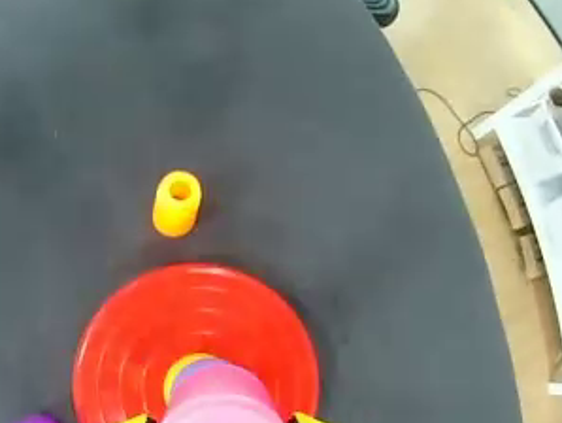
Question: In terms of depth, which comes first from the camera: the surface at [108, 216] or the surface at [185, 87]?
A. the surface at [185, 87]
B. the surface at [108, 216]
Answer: B

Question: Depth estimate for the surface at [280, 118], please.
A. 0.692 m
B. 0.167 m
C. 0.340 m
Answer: C

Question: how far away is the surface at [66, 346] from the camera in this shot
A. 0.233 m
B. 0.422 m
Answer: A

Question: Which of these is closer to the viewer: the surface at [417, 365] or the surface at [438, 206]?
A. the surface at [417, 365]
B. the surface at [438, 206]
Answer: A

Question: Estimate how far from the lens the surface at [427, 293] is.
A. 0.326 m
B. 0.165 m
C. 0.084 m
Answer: A

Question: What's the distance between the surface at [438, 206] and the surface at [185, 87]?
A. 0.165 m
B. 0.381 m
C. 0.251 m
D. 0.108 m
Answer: C

